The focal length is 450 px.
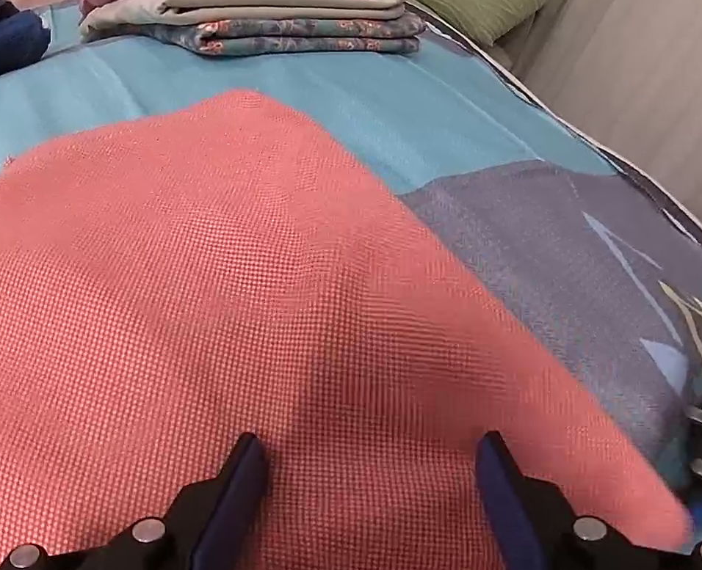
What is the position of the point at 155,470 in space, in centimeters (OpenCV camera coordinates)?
(-4.9, 4.5, 9.7)

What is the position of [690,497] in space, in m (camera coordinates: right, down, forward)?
(0.143, 0.086, 0.134)

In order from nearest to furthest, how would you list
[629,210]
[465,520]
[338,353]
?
[465,520]
[338,353]
[629,210]

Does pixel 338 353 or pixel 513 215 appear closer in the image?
pixel 338 353

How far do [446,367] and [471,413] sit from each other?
1.5cm

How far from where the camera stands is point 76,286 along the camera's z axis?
124mm

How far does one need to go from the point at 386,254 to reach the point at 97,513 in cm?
11.5

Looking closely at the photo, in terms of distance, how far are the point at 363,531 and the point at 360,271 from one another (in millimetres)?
79

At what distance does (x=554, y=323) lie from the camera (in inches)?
7.07

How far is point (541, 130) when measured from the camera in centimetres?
39.9

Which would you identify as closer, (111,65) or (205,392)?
(205,392)

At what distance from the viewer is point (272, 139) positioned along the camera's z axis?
0.190m

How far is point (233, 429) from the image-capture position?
0.110 m

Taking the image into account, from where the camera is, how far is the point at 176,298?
5.20 inches

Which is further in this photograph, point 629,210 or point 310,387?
point 629,210

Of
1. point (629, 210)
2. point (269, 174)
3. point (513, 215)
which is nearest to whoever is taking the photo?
point (269, 174)

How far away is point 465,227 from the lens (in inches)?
8.04

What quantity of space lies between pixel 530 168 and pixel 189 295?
22.5 cm

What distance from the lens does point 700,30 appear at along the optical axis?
68.6 centimetres

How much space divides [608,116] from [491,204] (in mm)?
1033

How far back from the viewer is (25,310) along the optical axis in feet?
0.375

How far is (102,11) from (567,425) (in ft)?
1.481

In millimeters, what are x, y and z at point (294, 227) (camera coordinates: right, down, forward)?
(-20, -20, 156)
